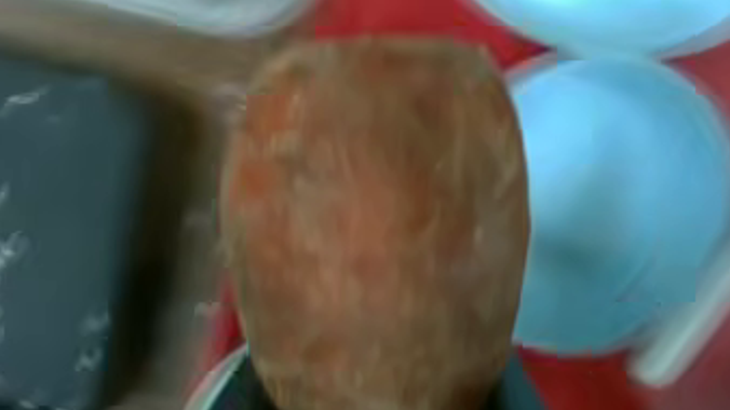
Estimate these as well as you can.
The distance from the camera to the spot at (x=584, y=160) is 30.4 cm.
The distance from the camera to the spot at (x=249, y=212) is 7.1 cm.
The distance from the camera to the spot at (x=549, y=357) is 33.9 cm.
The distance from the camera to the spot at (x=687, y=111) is 27.0 cm.
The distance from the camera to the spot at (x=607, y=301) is 29.8 cm.
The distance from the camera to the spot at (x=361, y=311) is 7.0 cm.
